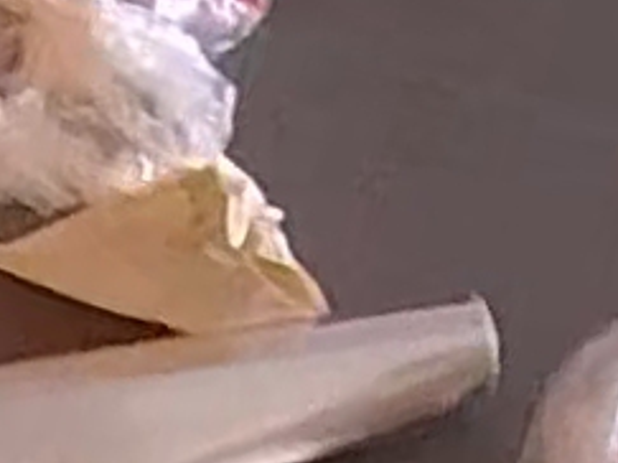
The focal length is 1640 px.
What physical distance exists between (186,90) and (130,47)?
25mm

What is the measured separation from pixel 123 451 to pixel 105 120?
119 mm

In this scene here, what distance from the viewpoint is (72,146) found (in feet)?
1.881

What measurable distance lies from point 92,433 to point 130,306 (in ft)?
0.148

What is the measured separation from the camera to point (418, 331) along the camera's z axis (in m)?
0.563

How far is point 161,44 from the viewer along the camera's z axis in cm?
57.1

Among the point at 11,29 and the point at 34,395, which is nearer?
the point at 34,395

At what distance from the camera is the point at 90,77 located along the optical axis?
1.905 feet

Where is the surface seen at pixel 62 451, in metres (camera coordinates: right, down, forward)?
(-0.080, 0.072, 0.530)

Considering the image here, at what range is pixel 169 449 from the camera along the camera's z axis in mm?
540

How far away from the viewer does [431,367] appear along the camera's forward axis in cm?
55.7

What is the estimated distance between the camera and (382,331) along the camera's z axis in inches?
22.01

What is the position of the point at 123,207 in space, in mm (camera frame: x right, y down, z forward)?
(-67, -9, 587)

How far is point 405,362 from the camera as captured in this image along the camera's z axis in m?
0.554

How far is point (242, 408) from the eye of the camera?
542mm

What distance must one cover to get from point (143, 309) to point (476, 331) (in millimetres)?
115

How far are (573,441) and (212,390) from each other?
13.3cm

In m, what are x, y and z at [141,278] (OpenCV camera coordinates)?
(-0.056, 0.016, 0.542)
